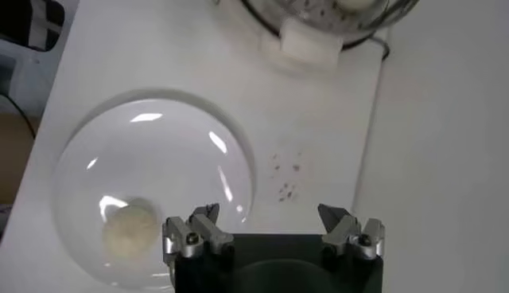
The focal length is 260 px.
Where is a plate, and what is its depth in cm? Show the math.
Position in the image: (154, 158)
Endpoints: (69, 254), (226, 126)
Apparent span = √((226 - 69)² + (254 - 126)²) = 203 px
Real span ≈ 32.3 cm
Depth = focal length · real span / apparent span = 260 · 32.3 / 203 = 41.4 cm
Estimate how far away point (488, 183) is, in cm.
32.3
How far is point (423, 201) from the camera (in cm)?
40.6
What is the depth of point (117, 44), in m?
0.443
